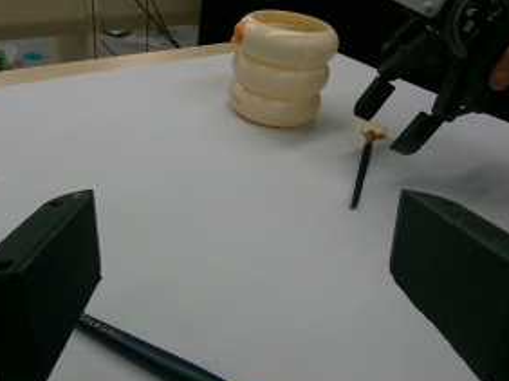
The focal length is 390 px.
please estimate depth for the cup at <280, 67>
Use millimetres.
370 millimetres
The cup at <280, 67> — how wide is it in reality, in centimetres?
10 centimetres
